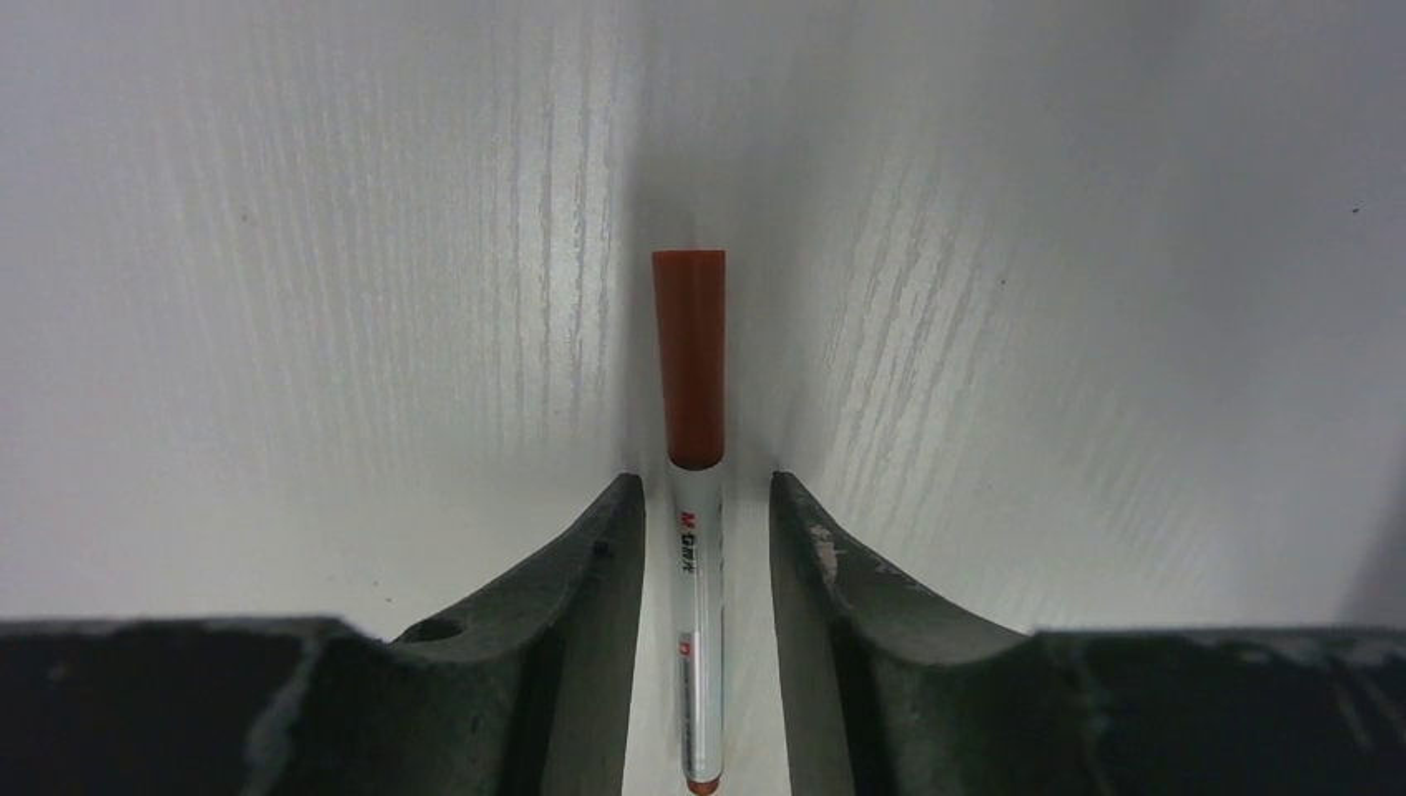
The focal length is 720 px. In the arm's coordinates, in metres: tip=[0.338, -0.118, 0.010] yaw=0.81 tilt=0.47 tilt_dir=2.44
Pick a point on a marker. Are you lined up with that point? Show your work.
Marker: at (697, 548)
Where the gripper would land: (704, 489)
Gap right in the picture ≈ -0.002 m
Gap up in the picture ≈ -0.008 m
Picture right, in the arm's axes = (cos(yaw), sin(yaw)) = (cos(0.81), sin(0.81)) = (0.689, 0.724)
Picture up, in the arm's axes = (-sin(yaw), cos(yaw)) = (-0.724, 0.689)
Move = gap right × picture right + gap up × picture up = -0.002 × (0.689, 0.724) + (-0.008) × (-0.724, 0.689) = (0.004, -0.007) m
Target = tip + move = (0.338, -0.118) + (0.004, -0.007) = (0.342, -0.125) m
Length of the move = √(0.004² + (-0.007)²) = 0.008 m
Lined up (within 0.02 m)? 0.008 < 0.02, so yes
